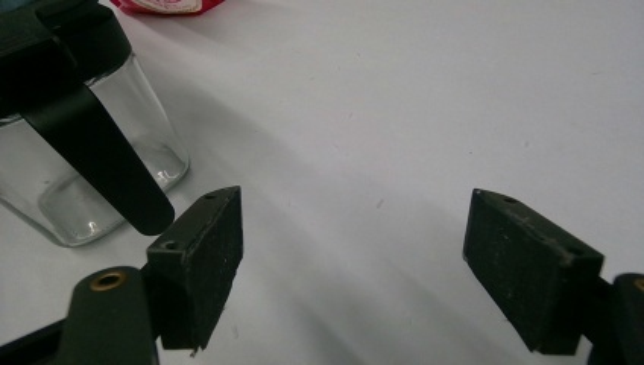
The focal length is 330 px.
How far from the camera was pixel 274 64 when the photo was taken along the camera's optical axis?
0.243 meters

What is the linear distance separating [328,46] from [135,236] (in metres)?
0.185

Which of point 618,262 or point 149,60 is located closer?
point 618,262

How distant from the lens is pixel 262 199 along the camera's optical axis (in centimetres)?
15.8

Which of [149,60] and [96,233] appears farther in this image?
[149,60]

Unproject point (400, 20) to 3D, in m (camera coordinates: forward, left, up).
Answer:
(0.262, -0.063, 0.129)

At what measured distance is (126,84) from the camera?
0.437ft

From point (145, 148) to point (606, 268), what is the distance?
0.620 ft

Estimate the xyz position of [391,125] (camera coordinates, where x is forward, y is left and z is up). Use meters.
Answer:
(0.179, -0.038, 0.031)

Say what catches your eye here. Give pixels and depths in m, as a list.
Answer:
- jar [97,151]: 0.108 m

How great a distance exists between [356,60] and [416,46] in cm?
4.4

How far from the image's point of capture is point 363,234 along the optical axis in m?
0.136

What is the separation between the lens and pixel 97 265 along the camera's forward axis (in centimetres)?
14.4

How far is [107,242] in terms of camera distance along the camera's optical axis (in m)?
0.151

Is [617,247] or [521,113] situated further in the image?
[521,113]

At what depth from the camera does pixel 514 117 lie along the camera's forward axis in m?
0.169

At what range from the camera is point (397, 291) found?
0.118m

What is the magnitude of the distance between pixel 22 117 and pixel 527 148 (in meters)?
0.201
